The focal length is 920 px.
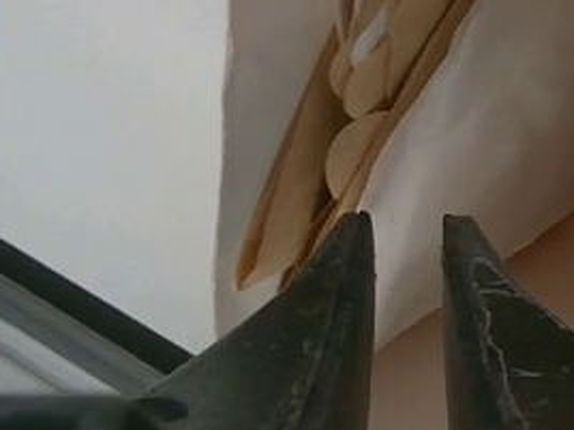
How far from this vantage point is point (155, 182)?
0.327 metres

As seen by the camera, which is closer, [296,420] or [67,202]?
[296,420]

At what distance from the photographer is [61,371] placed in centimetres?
39.0

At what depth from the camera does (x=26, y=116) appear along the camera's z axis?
0.340 meters

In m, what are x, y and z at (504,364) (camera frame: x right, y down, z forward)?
(0.020, 0.014, 0.085)

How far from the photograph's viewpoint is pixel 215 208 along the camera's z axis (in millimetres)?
319

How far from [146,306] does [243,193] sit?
21.8 cm

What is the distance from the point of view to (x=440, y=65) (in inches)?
5.86

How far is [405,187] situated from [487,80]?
0.92 inches

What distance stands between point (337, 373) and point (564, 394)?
0.022 meters

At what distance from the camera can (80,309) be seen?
0.384 metres

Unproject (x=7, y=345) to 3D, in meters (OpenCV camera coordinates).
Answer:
(-0.111, 0.052, 0.400)

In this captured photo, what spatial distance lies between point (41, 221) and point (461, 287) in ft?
0.901

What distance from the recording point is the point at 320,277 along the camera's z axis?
116mm

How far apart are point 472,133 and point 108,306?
237 millimetres

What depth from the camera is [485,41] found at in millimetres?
149

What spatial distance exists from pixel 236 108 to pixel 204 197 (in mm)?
184

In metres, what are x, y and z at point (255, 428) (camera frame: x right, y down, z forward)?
(-0.002, 0.015, 0.070)

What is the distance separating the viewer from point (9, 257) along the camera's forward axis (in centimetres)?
39.5
